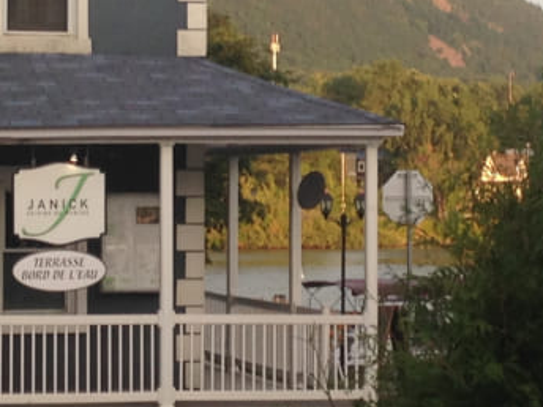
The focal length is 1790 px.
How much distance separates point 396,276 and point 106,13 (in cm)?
1422

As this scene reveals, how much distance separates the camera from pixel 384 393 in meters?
6.67

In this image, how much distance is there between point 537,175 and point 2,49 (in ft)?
47.6

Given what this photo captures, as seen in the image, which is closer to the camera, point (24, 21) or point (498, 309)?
point (498, 309)

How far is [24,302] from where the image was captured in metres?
19.8

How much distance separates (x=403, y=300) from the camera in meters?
6.81

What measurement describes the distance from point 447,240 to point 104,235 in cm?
1361

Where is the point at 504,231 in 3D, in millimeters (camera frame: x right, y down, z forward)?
(830, 99, 6351)

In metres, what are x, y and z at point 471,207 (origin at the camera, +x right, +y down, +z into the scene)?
(0.73, 0.01, 6.52)

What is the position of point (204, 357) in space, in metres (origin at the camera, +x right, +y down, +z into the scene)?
(-0.78, 1.79, 20.94)

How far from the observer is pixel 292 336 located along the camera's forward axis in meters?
19.0

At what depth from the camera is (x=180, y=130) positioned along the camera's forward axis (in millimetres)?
18295

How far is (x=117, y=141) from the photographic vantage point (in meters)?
18.3

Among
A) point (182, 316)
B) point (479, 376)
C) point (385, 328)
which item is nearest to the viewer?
point (479, 376)

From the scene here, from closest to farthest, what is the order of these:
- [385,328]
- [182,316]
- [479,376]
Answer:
[479,376] → [385,328] → [182,316]

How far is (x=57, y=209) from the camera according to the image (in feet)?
61.3

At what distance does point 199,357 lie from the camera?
19703 mm

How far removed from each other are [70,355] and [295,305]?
258 centimetres

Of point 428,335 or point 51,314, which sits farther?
point 51,314

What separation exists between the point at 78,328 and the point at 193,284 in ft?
6.68

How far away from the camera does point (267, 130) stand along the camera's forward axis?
60.4 feet

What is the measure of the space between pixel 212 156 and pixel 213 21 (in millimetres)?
14405

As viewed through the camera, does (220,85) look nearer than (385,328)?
No
